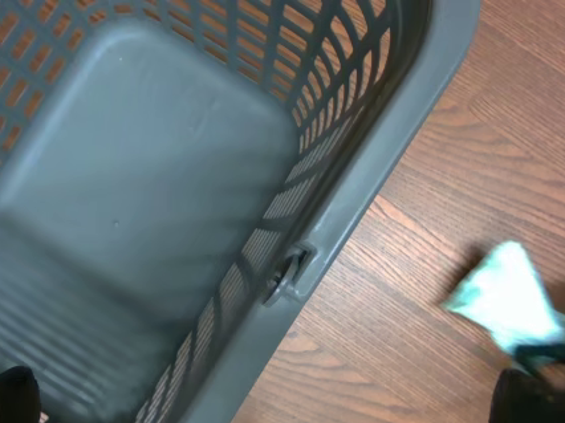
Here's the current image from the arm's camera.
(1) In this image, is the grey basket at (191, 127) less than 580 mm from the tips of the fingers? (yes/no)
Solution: Yes.
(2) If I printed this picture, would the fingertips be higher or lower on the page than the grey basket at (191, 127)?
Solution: Lower.
